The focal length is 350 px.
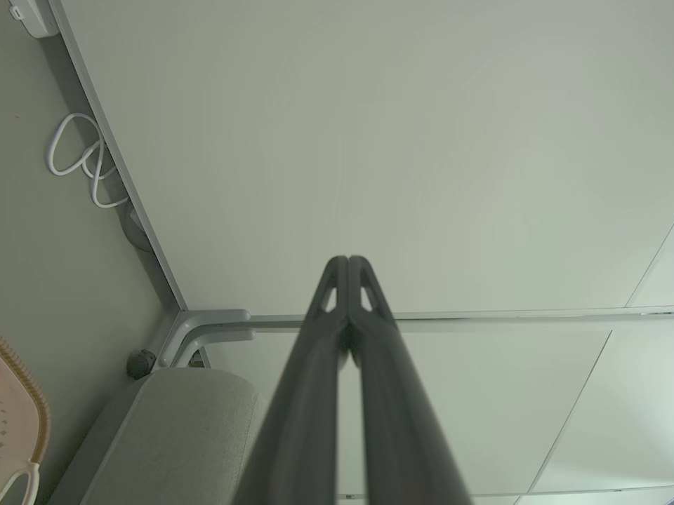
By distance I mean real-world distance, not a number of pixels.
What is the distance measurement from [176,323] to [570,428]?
136.2cm

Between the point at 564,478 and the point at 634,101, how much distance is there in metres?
1.588

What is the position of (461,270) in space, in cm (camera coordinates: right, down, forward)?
(30.7, 4.4, 82.2)

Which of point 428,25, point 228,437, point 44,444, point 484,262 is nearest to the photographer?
point 44,444

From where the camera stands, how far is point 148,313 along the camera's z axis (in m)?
0.914

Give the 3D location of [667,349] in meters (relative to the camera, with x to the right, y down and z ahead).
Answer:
(0.956, 0.284, 0.908)

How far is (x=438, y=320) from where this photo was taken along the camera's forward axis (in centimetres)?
92.8

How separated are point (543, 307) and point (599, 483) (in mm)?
1230

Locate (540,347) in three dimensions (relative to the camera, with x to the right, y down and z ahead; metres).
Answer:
(0.583, 0.273, 0.942)

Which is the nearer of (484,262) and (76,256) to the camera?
(76,256)

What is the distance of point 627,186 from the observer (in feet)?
2.186

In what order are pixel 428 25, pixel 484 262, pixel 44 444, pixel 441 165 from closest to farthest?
pixel 44 444 < pixel 428 25 < pixel 441 165 < pixel 484 262

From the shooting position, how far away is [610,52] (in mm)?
527

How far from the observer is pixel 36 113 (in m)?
0.592

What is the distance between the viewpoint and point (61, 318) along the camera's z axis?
646 mm

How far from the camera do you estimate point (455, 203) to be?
71.5 centimetres

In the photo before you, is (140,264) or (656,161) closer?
(656,161)

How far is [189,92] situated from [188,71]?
0.034 m

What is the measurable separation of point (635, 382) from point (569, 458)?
20.52 inches

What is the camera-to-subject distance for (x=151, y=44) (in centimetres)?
56.9

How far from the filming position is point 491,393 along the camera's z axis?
1.079 metres

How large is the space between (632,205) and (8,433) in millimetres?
1122

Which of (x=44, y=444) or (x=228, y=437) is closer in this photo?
(x=44, y=444)
